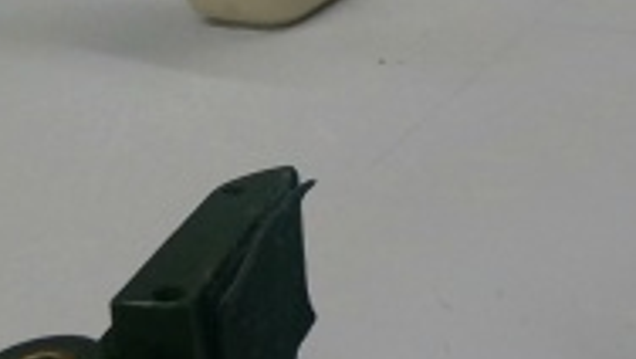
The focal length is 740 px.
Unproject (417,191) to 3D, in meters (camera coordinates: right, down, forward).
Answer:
(0.034, 0.004, 0.249)

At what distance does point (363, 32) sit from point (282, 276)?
29.6 centimetres

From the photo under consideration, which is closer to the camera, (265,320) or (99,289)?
(265,320)

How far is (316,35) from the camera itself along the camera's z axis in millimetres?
384

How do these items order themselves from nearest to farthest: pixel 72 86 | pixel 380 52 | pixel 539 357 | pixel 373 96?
pixel 539 357, pixel 373 96, pixel 380 52, pixel 72 86

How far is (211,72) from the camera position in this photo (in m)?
0.374

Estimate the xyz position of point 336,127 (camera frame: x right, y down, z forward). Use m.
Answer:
(0.009, -0.021, 0.298)

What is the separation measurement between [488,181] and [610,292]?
6.6 cm

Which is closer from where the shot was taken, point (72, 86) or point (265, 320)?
point (265, 320)

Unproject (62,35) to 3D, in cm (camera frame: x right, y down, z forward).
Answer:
(-14.4, -8.3, 46.6)

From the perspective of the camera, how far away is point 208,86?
0.359m

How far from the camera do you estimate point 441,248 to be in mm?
220

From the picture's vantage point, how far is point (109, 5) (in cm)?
50.0

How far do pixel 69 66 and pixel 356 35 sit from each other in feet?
0.509

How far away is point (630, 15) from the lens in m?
0.324

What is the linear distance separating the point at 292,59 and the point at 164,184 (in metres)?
0.106

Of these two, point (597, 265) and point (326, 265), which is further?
point (326, 265)

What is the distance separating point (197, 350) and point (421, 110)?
0.232m

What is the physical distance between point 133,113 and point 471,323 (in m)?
0.212

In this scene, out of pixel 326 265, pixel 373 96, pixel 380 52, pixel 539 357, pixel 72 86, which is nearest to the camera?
pixel 539 357

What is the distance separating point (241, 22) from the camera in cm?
42.2

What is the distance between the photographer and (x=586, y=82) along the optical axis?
0.926 feet

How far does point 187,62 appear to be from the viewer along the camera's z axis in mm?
392
